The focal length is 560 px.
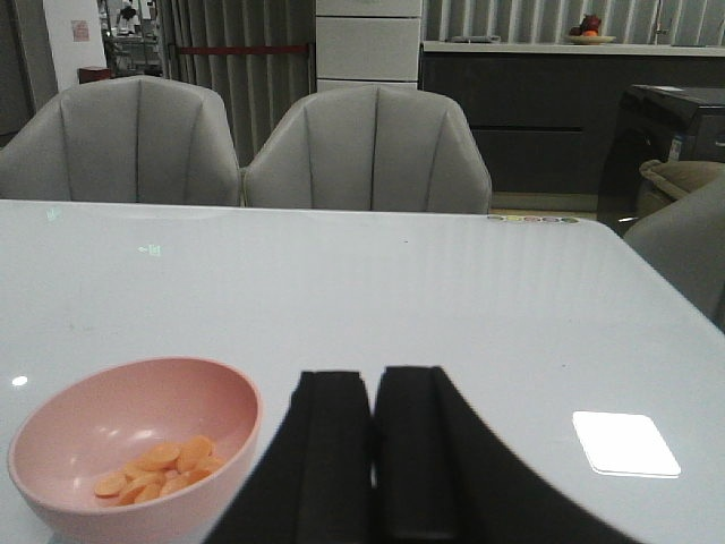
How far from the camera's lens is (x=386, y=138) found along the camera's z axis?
1.14 m

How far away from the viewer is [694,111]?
61.37 inches

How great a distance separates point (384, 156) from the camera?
3.746 ft

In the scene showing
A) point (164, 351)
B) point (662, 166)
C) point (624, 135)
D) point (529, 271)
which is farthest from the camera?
point (624, 135)

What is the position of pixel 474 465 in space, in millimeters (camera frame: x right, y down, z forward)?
(16, 29, 79)

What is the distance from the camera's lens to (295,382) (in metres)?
0.45

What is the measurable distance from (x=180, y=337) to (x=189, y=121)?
2.382 feet

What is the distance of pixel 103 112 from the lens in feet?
3.79

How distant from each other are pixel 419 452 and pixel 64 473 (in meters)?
0.29

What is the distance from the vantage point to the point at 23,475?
0.27 metres

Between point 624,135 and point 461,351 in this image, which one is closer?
point 461,351

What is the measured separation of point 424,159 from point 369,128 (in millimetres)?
136

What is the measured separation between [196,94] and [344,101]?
0.31m

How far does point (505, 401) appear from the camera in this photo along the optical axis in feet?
1.44

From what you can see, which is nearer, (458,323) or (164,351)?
(164,351)

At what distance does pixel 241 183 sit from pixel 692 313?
0.78m

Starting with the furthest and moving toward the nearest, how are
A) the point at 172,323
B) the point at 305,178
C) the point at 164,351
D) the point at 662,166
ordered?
the point at 662,166 > the point at 305,178 > the point at 172,323 > the point at 164,351

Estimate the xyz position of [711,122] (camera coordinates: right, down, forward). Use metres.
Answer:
(0.969, -0.373, 1.545)

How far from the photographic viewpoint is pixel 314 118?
3.711 feet

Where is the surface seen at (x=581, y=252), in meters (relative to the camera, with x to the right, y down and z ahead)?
(0.292, -0.009, 0.735)

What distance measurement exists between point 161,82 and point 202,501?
1082mm

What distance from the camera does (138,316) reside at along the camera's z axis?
55.5 centimetres

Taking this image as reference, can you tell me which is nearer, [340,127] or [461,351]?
[461,351]
